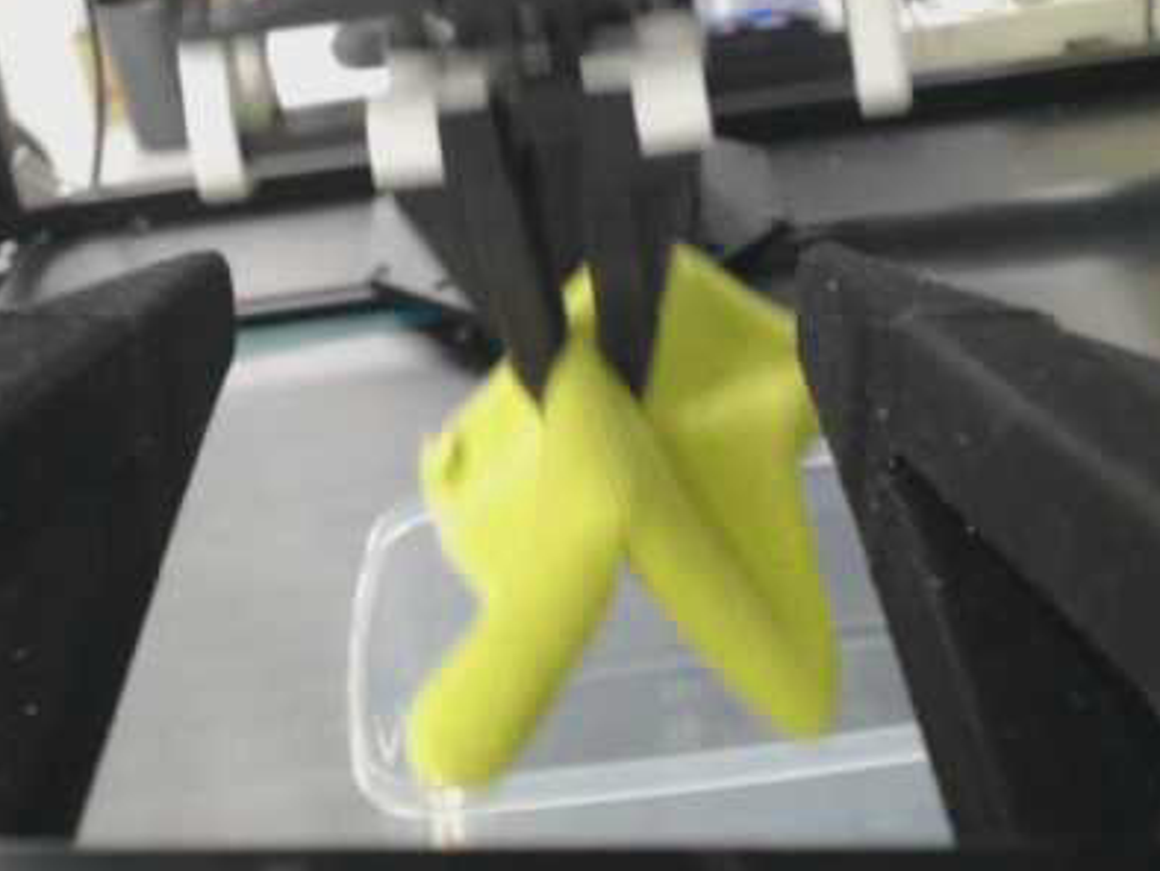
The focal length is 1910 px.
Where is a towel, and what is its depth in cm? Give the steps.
Location: (622, 507)
Edges: (436, 529), (806, 499)
Size in the image = √((806 - 436)² + (529 - 499)²) = 371 px
True size ≈ 6.8 cm
Distance from the camera = focal length · true size / size in the image = 1910 · 6.8 / 371 = 35.0 cm
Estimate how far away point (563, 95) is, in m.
0.367
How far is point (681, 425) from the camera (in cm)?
35.4
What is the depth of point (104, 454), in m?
0.124
